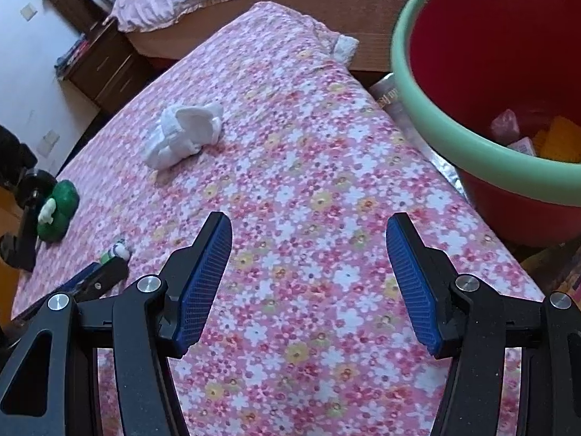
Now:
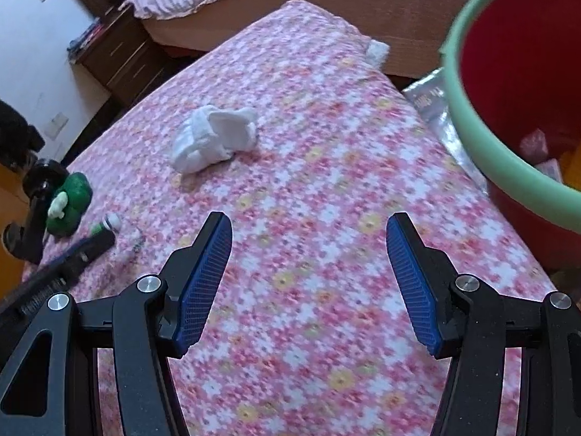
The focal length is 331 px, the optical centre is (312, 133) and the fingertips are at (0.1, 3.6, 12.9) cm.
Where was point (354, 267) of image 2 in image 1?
[306, 242]
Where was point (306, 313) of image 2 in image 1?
[264, 290]
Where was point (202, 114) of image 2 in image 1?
[170, 112]
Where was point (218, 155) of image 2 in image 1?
[187, 150]
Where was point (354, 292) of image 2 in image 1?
[306, 266]
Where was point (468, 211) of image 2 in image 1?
[415, 182]
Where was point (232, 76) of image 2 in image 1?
[203, 77]
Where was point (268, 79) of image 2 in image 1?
[234, 77]
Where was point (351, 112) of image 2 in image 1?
[305, 99]
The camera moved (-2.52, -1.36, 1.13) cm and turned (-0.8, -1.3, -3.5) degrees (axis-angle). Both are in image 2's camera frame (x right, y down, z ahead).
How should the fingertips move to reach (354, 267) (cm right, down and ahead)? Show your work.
Match in image 1: (306, 242)
Lens distortion: small
Corrected for the turn = (306, 242) rotated by (0.8, 1.3, 3.5) degrees = (307, 237)
Disparity in x = 307 - 354 = -47 px
Pixels from centre = 307 - 312 = -5 px
Depth = (focal length * move right - pixels from centre * move ahead) / disparity = (331 * (-2.52) - (-5) * 1.13) / (-47) = (-834.12 - (-5.65)) / (-47) = -828.47 / (-47) = 17.6 cm
Right of the camera ≈ 2.4 cm
Down from the camera ≈ 7.6 cm
From the fingertips = (right, down, depth) - fingertips = (2.4, 7.6, 17.6) - (0.1, 3.6, 12.9) = (2.3, 4.0, 4.7) cm
Is that point where the fingertips would close? no
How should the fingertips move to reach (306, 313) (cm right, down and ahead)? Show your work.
Match in image 1: (264, 290)
Lens distortion: too large to triangulate
Estimated depth ≈ 16.0 cm
Right of the camera ≈ -0.3 cm
Down from the camera ≈ 9.7 cm
From the fingertips = (right, down, depth) - fingertips = (-0.3, 9.7, 16.0) - (0.1, 3.6, 12.9) = (-0.4, 6.1, 3.1) cm
Is that point where the fingertips would close? no
